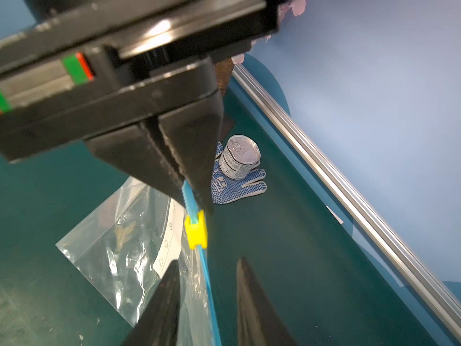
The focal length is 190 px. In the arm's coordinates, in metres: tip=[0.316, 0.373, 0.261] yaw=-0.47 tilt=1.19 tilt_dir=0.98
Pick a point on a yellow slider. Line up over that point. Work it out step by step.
Yellow slider: pixel (196, 233)
Where the gripper would land: (156, 316)
Offset right in the image ≈ -0.009 m, ignoring height (the point only appears right of the landing spot because of the viewpoint)
Offset up in the image ≈ 0.012 m
Image right, in the arm's axes = (cos(yaw), sin(yaw)) = (cos(-0.47), sin(-0.47)) = (0.892, -0.453)
Image up, in the arm's axes = (-sin(yaw), cos(yaw)) = (0.453, 0.892)
Move = offset right × image right + offset up × image up = -0.009 × (0.892, -0.453) + 0.012 × (0.453, 0.892) = (-0.003, 0.015) m
Target = tip + move = (0.316, 0.373) + (-0.003, 0.015) = (0.313, 0.388) m
Distance to move = √((-0.003)² + 0.015²) = 0.015 m
Already lined up (within 0.02 m)? 0.015 < 0.02, so yes
